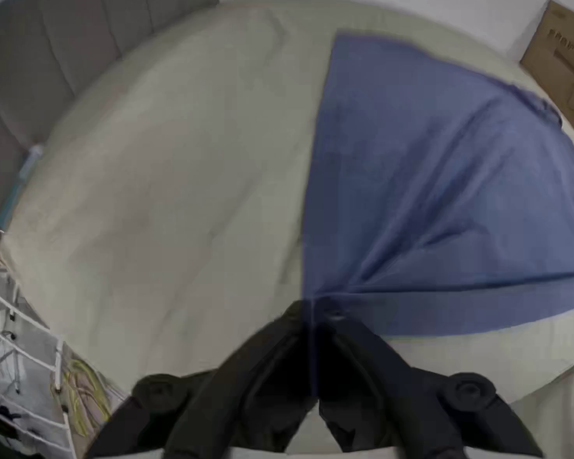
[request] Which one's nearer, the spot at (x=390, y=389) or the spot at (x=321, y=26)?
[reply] the spot at (x=390, y=389)
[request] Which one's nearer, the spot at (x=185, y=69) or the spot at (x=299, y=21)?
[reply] the spot at (x=185, y=69)
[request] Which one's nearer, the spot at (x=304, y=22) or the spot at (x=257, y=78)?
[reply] the spot at (x=257, y=78)
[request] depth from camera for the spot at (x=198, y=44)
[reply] roughly 22.9 centimeters
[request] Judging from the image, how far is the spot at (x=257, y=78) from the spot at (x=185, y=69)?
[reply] roughly 10.5 centimeters
